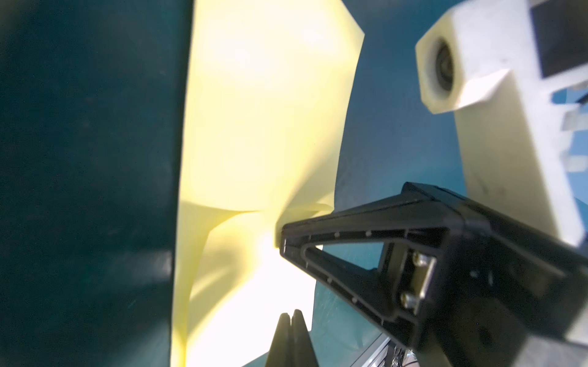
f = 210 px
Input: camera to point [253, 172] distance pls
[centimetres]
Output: Close to 9.9 centimetres.
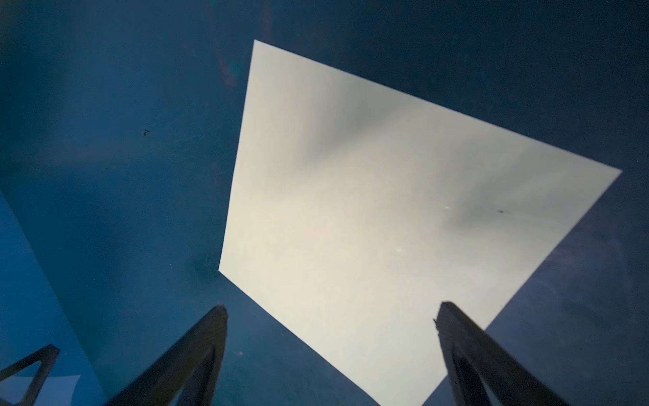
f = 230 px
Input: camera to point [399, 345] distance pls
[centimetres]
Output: Close to 15.2 centimetres.
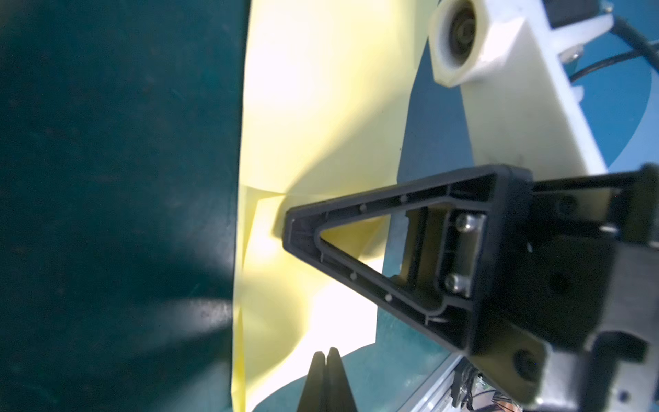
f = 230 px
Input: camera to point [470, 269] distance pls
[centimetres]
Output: Close to 8.3 centimetres.
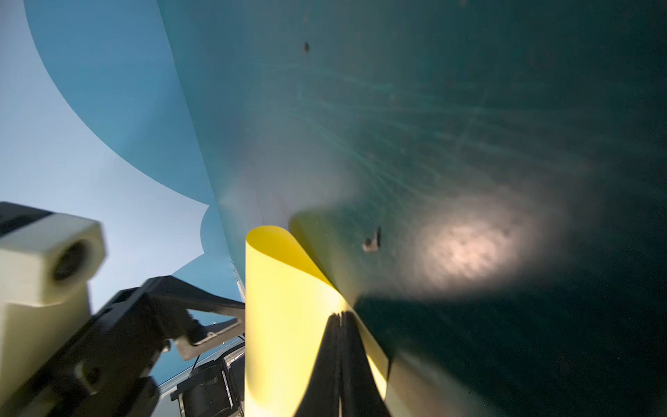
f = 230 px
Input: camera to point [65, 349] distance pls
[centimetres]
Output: Close to 12.3 centimetres.
